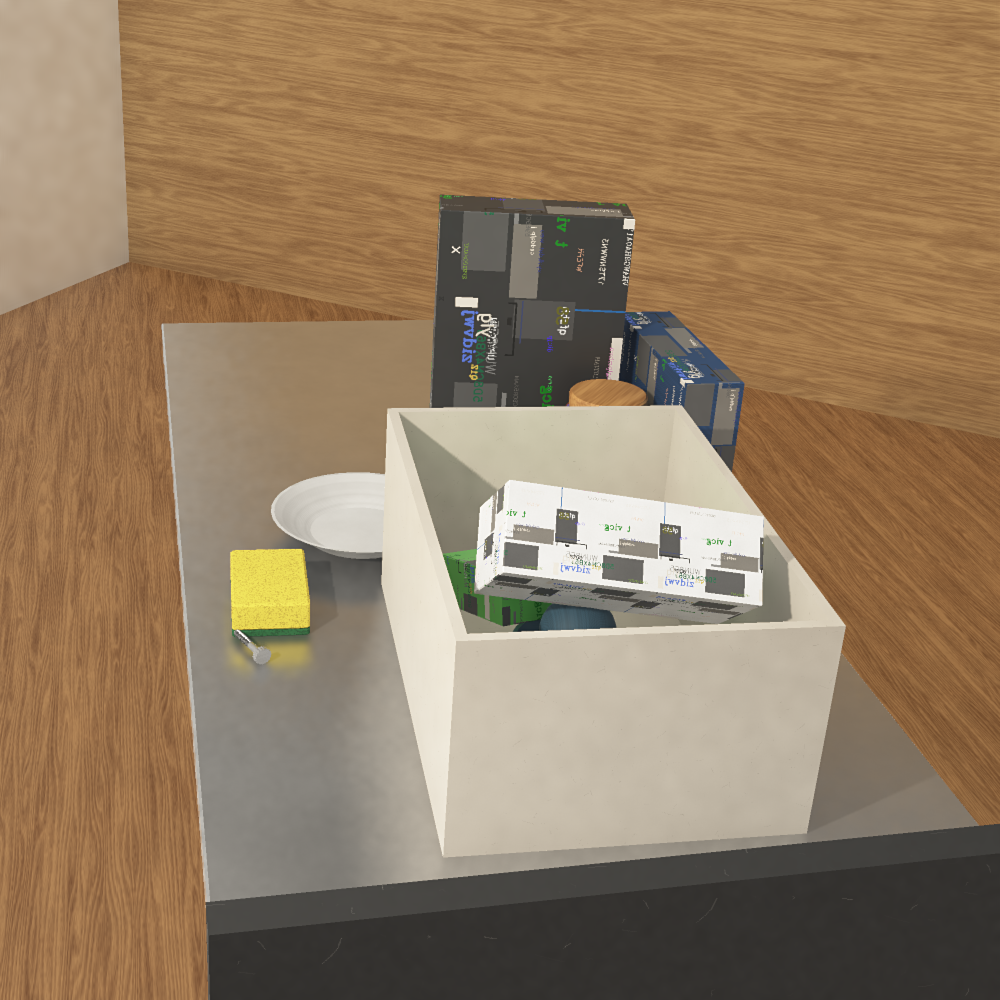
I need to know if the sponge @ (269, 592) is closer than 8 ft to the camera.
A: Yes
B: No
A: Yes
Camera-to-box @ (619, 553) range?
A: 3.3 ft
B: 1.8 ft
A: 3.3 ft
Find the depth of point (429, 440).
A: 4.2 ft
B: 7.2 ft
A: 4.2 ft
